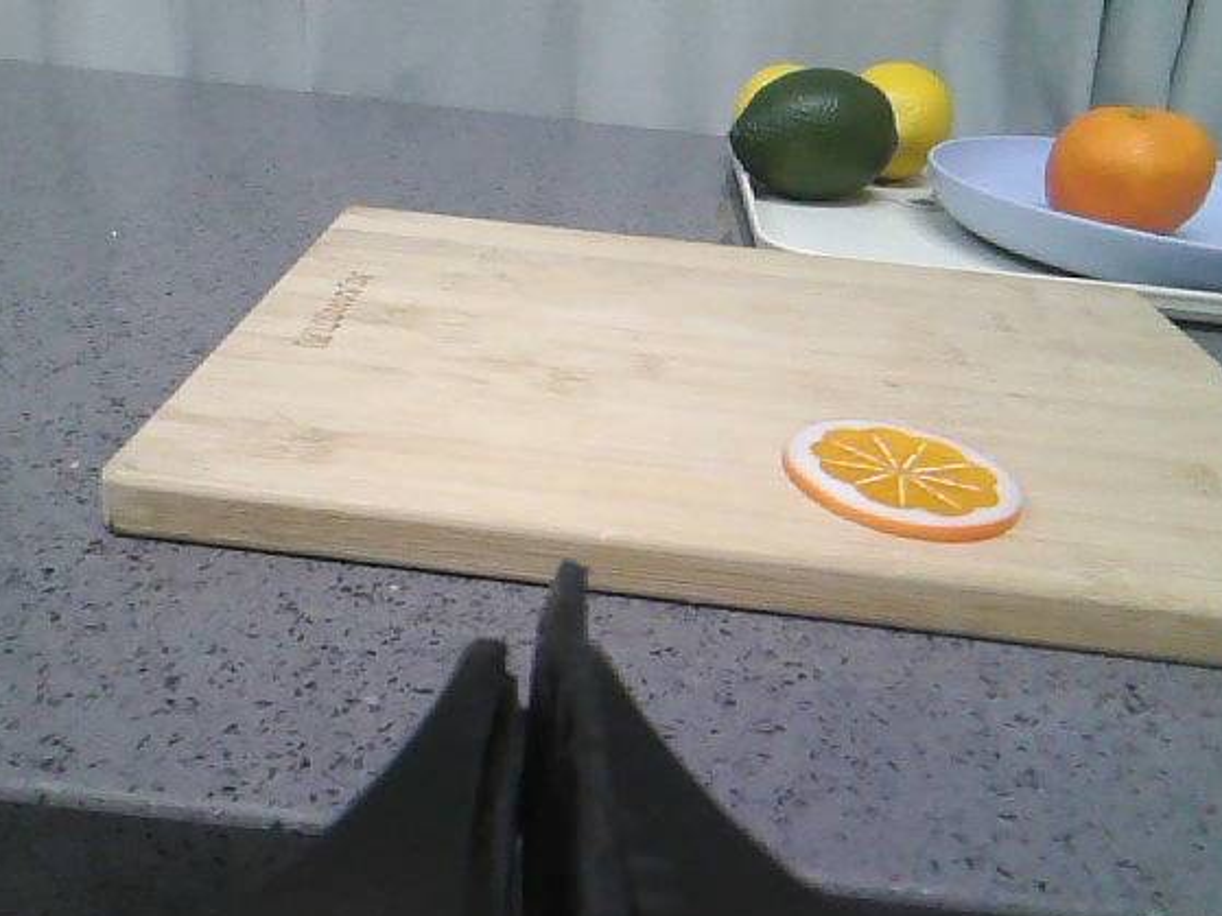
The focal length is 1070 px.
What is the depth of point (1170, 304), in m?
0.458
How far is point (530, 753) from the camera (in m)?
0.114
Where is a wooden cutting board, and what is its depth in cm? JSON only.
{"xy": [462, 394], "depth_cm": 30.5}
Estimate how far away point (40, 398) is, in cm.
31.7
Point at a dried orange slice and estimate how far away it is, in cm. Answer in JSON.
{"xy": [899, 479], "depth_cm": 27.3}
